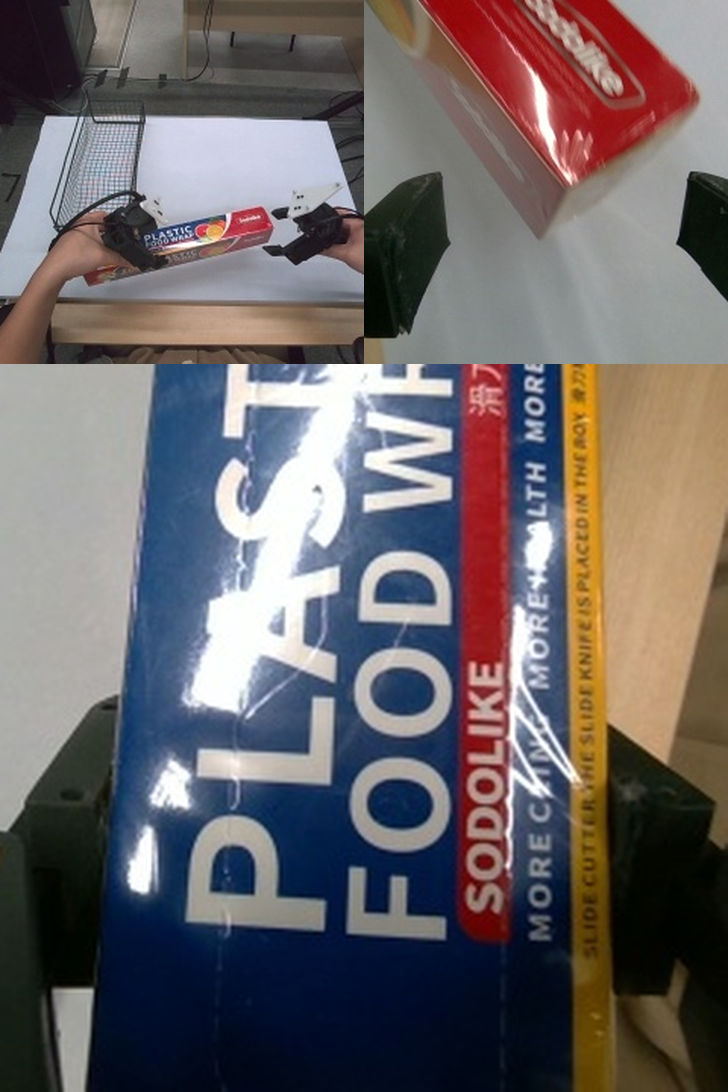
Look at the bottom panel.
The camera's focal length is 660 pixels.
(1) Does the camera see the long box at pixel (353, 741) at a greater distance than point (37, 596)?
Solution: no
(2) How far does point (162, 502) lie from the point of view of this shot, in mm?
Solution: 75 millimeters
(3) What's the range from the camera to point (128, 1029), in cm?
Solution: 6.5 centimeters
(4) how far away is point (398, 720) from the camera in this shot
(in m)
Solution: 0.072 meters
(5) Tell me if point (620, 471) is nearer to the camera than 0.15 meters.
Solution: no
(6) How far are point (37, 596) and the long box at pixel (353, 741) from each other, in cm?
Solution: 15.8 centimeters
